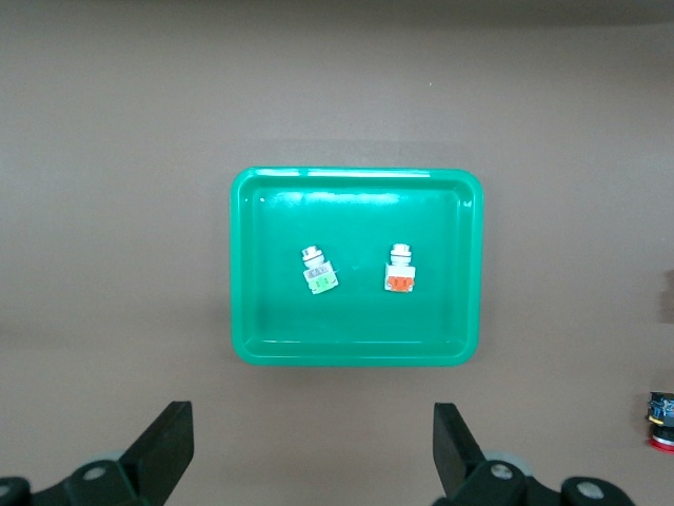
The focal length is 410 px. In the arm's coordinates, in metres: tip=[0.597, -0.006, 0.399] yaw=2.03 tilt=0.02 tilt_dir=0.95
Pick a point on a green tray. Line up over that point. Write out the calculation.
Green tray: pixel (352, 213)
Where the gripper would land: (330, 276)
Error right in the image ≈ 0.031 m
Error up in the image ≈ 0.081 m
Image right, in the arm's axes = (cos(yaw), sin(yaw)) = (cos(2.03), sin(2.03)) = (-0.443, 0.896)
Image up, in the arm's axes = (-sin(yaw), cos(yaw)) = (-0.896, -0.443)
Move = error right × image right + error up × image up = 0.031 × (-0.443, 0.896) + 0.081 × (-0.896, -0.443) = (-0.086, -0.008) m
Goal = tip + move = (0.597, -0.006) + (-0.086, -0.008) = (0.511, -0.014) m
Distance to move = √((-0.086)² + (-0.008)²) = 0.086 m
Lined up already (within 0.02 m)? 0.086 ≥ 0.02, so no
